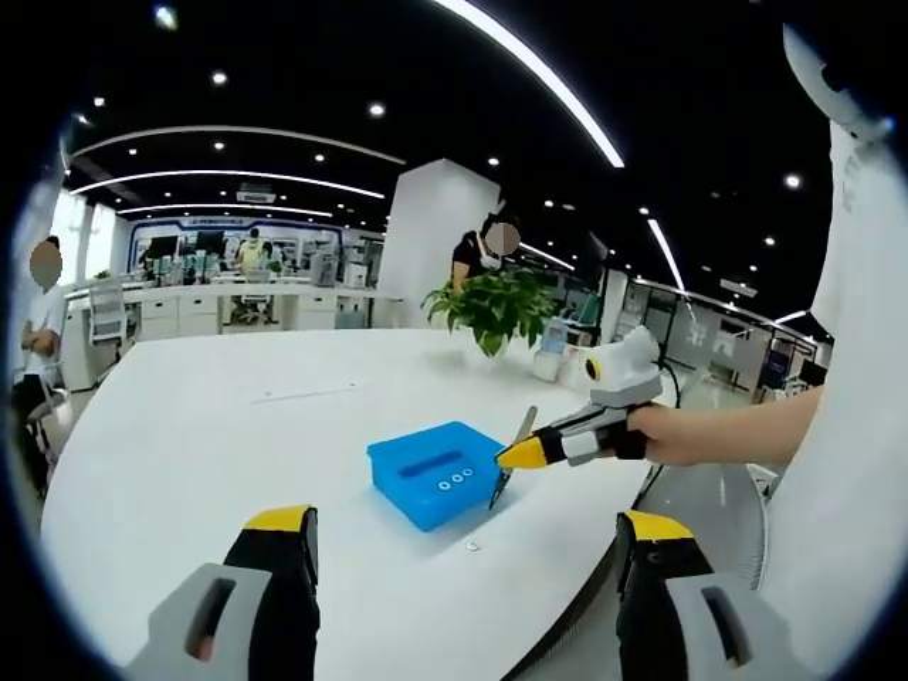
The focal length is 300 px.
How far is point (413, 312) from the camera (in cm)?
329.2
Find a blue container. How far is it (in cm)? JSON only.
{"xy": [436, 471], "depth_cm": 40.2}
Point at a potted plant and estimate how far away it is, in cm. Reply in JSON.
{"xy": [505, 304], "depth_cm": 83.1}
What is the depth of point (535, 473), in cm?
44.9
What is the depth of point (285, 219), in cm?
444.6
